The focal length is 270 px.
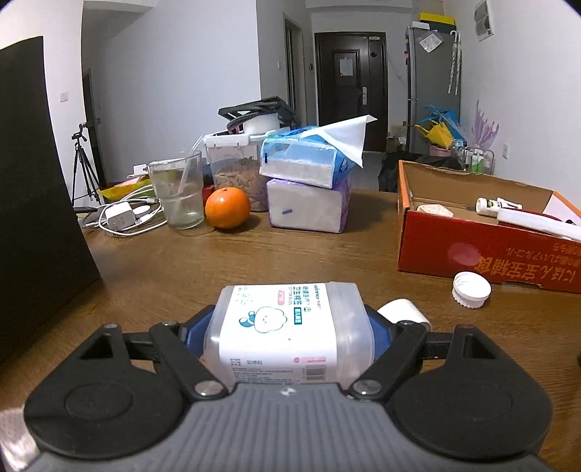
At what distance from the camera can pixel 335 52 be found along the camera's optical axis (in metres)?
3.642

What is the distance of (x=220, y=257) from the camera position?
320 mm

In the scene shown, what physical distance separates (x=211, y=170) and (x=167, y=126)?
2925 mm

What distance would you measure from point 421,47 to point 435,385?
3.075 meters

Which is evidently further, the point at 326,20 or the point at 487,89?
the point at 326,20

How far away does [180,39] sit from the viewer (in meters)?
2.169

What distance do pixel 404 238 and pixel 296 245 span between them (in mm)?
135

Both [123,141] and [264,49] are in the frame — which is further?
[123,141]

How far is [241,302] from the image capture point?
0.119 metres

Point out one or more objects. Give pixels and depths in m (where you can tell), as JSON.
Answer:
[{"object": "wooden table", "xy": [254, 254], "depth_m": 0.323}, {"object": "glass", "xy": [178, 189]}, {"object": "clear cotton-swab box", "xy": [280, 312]}]

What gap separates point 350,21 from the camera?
3236 mm

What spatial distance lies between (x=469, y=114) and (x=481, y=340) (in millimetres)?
2728

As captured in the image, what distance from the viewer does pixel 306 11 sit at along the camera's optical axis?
3.194 m

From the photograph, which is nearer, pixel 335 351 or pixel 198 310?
pixel 335 351

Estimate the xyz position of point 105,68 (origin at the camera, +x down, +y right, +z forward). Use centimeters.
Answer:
(-243.1, -258.0, 255.8)

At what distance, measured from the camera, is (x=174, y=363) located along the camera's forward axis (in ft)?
0.226

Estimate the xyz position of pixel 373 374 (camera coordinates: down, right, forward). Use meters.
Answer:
(0.036, 0.023, 0.064)

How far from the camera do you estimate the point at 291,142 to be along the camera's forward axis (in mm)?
317
